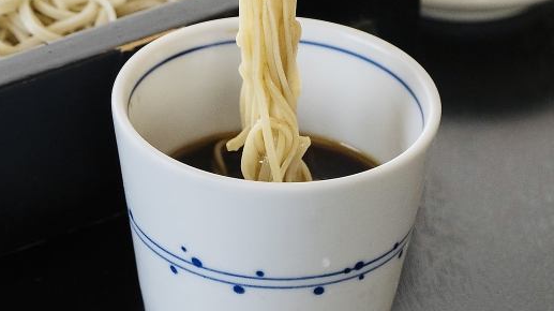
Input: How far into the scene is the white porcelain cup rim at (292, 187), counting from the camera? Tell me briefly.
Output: The distance between the lens and the white porcelain cup rim at (292, 187) is 44.7 centimeters.
